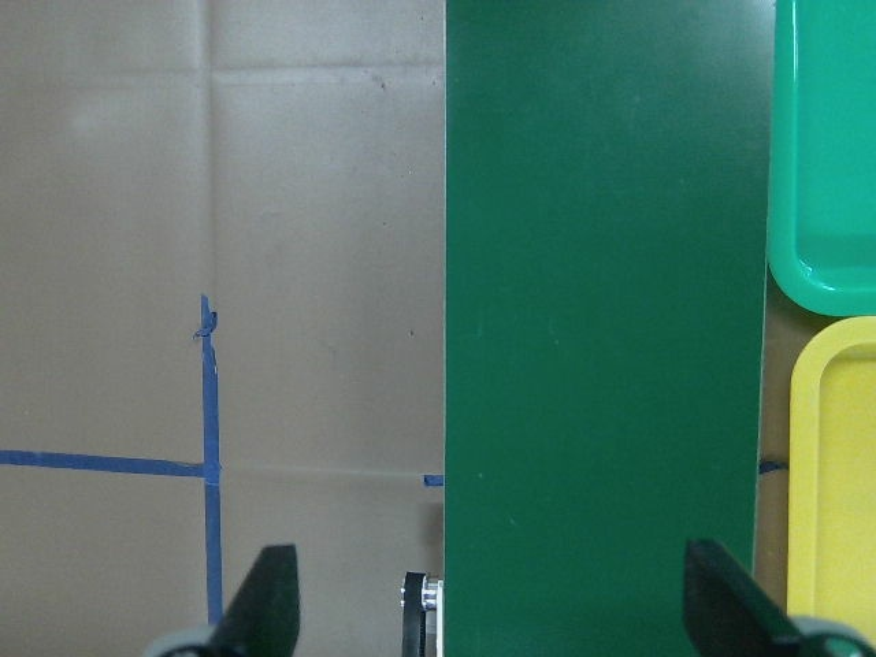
[INFO] lateral gap from the gripper to the yellow tray @ (831, 500) (cm; use signs: + is right): +21.0
[INFO] remaining fingertip advance to the yellow tray @ (831, 500) (cm): 19.4
